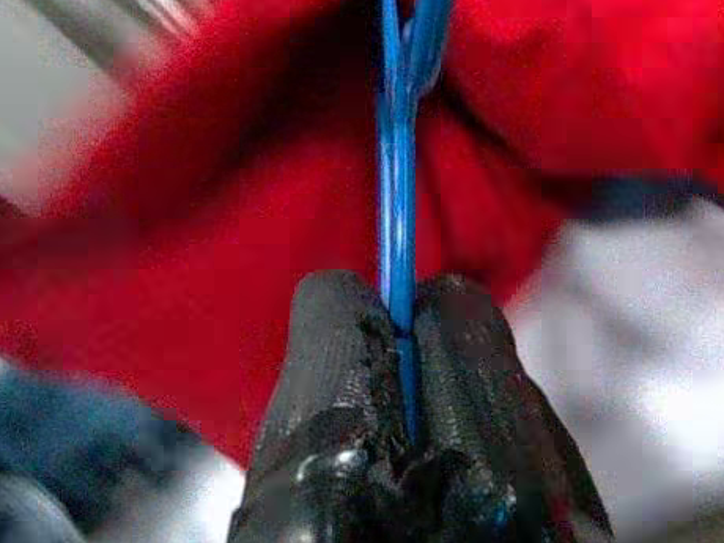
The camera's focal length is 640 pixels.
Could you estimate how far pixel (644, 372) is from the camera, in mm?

Approximately 205 mm.

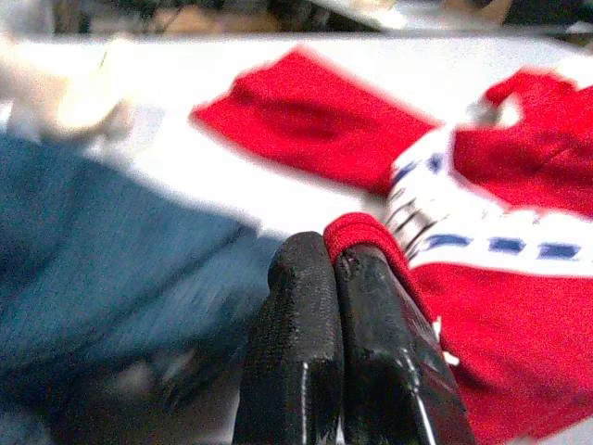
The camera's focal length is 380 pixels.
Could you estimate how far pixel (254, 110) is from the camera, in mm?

Approximately 373 mm.

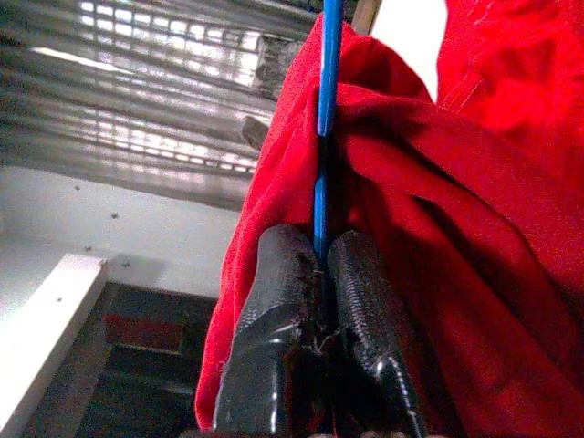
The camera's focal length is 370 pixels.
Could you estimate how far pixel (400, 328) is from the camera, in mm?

Approximately 62 mm.

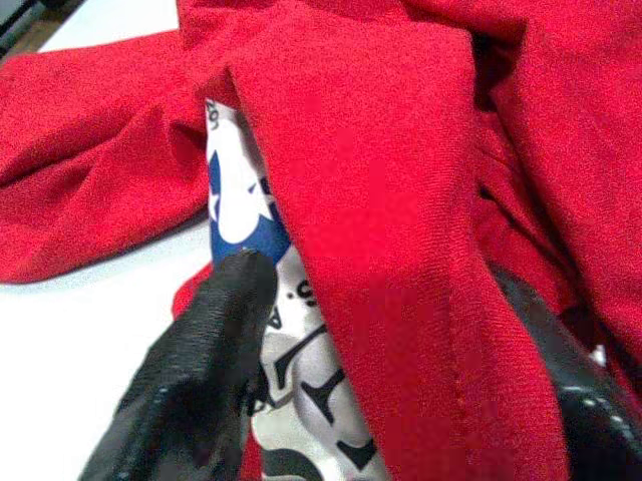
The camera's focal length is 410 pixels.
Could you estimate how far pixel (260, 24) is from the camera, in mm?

Approximately 141 mm.

